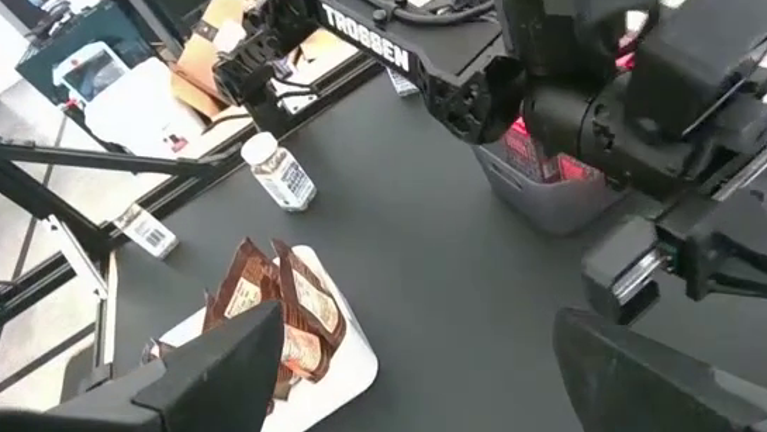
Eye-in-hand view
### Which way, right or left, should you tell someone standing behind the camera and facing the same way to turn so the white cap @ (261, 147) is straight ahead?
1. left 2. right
1. left

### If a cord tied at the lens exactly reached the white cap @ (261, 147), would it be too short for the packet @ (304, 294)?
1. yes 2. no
2. no

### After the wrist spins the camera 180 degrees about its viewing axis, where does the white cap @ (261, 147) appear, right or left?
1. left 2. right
2. right

